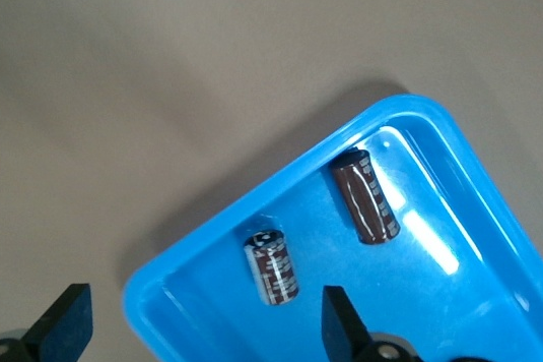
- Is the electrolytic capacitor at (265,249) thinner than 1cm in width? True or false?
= False
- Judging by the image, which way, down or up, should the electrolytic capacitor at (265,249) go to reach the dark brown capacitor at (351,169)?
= up
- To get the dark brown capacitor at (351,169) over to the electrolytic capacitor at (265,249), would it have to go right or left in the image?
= left
